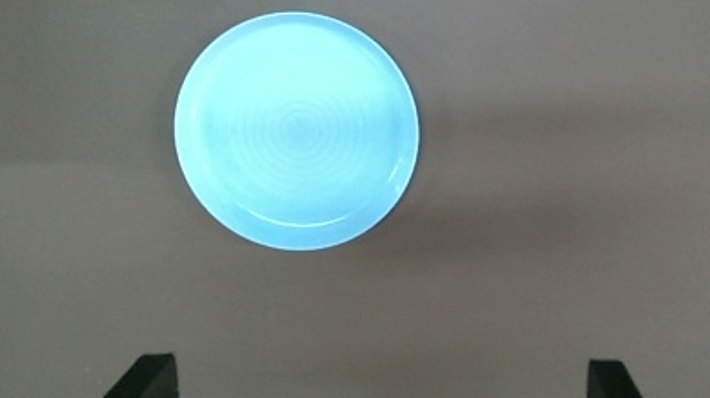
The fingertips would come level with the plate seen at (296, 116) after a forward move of 37.6 centimetres.
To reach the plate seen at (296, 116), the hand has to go left.
